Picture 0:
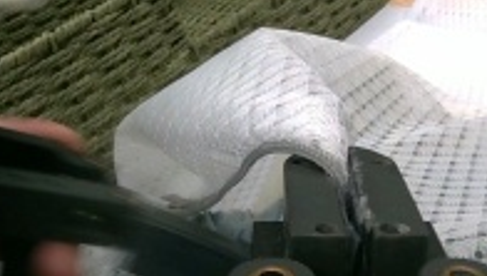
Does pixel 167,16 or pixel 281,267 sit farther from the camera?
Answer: pixel 167,16
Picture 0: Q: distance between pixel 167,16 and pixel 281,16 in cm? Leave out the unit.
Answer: 10.0
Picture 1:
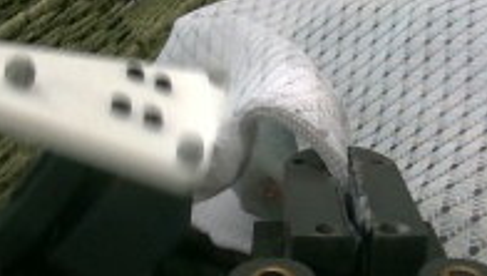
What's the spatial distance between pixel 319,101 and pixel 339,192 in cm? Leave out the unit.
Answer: 2.5
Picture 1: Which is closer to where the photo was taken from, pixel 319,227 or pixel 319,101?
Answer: pixel 319,227
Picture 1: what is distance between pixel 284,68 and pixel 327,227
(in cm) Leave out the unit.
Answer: 5.3
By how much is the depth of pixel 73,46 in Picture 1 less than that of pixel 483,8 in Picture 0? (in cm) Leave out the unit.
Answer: 10.2
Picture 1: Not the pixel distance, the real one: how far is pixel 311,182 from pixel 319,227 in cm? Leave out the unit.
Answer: 1.7
